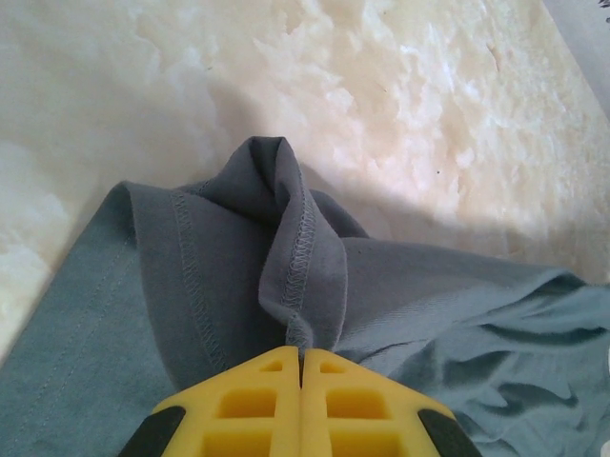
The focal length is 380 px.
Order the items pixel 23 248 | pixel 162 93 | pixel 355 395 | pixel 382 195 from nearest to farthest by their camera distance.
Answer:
1. pixel 355 395
2. pixel 23 248
3. pixel 162 93
4. pixel 382 195

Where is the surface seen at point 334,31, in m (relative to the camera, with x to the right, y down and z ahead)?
(0.021, -0.118, 0.220)

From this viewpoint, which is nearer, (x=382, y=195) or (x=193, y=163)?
(x=193, y=163)

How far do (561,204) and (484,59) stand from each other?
19.5 cm

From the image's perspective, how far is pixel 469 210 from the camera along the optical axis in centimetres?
30.1

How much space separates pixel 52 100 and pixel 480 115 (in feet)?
0.994

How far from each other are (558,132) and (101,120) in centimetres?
44.1

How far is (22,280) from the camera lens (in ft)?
0.445

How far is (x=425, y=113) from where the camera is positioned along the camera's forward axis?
0.883 ft

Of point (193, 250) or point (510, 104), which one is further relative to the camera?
point (510, 104)

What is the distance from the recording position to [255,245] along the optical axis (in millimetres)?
162

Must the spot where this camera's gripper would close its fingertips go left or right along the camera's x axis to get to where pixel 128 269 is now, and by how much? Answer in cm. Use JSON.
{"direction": "left", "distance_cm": 7.0}

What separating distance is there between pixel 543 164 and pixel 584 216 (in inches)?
4.78

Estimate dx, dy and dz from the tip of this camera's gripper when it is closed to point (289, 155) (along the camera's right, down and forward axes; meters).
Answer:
(-0.005, -0.065, 0.059)

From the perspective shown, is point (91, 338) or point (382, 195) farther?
point (382, 195)

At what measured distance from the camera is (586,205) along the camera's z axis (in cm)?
44.6

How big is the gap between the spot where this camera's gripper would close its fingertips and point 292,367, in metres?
0.015

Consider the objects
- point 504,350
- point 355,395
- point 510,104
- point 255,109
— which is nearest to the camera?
point 355,395

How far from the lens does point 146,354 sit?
0.508 feet

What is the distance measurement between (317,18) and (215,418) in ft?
0.712

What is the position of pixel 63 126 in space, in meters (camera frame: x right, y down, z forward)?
(-0.091, -0.041, 0.143)

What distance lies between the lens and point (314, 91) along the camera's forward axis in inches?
8.34

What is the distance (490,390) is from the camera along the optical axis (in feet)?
0.955

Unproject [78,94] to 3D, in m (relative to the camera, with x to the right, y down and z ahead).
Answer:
(-0.086, -0.054, 0.146)

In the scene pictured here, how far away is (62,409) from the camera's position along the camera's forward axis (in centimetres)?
14.0

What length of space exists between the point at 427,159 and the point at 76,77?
0.219 metres

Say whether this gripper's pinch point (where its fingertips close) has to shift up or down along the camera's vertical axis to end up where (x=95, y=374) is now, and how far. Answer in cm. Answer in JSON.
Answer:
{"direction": "down", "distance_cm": 2.2}
